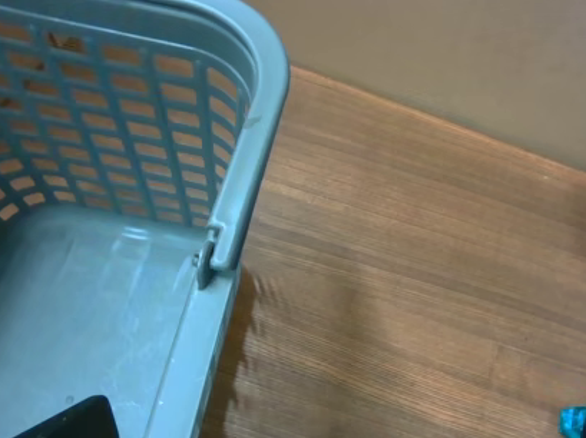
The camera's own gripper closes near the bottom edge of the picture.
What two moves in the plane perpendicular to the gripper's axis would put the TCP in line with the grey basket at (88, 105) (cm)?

left: 19.2; up: 2.3

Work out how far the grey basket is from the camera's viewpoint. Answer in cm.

33.5

